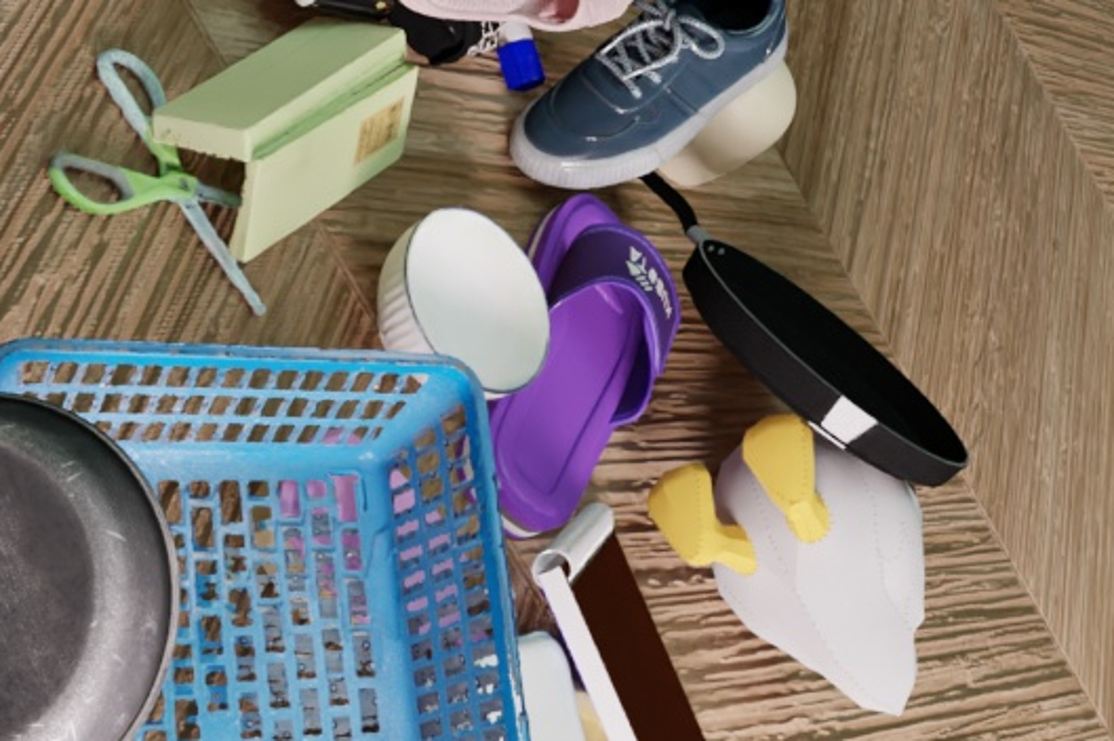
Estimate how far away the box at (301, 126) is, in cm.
113.2
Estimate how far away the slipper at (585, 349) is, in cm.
122.9
